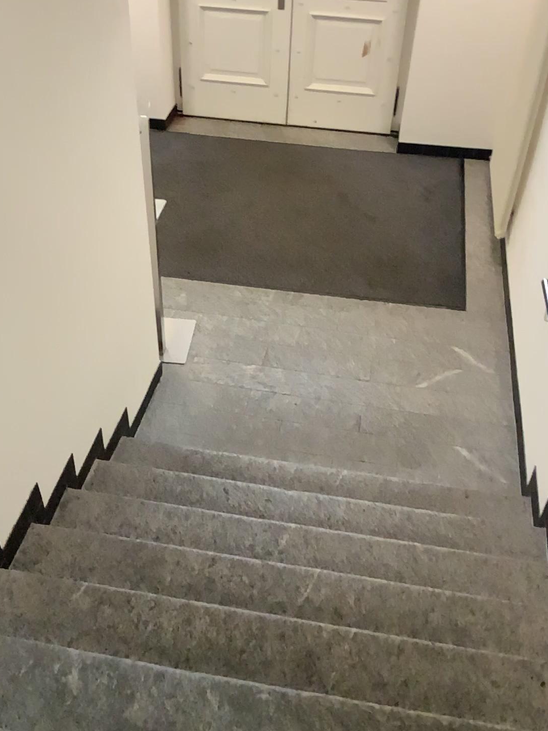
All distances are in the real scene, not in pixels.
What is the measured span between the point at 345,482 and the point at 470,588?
0.96 meters

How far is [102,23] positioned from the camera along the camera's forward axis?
2.91 m

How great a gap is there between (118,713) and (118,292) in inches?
76.9

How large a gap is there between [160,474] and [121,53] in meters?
1.70

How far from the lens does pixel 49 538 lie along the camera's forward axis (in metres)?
2.79

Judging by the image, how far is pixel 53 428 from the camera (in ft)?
9.74

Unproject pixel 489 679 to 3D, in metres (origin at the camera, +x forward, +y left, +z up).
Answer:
(2.24, -0.60, -0.87)

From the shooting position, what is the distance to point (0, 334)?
95.3 inches

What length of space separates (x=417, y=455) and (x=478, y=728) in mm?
1985

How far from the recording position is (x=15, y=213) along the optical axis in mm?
2412

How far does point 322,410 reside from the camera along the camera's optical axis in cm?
422

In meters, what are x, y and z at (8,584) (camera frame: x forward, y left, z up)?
(2.46, 0.82, -0.68)

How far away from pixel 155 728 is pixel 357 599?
88cm

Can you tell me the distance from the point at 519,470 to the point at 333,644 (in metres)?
1.83

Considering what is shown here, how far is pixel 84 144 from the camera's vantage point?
114 inches

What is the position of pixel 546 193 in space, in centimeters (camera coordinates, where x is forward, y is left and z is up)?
(387, -130, 82)

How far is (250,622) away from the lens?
2415 millimetres

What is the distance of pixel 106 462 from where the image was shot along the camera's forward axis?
3497 mm
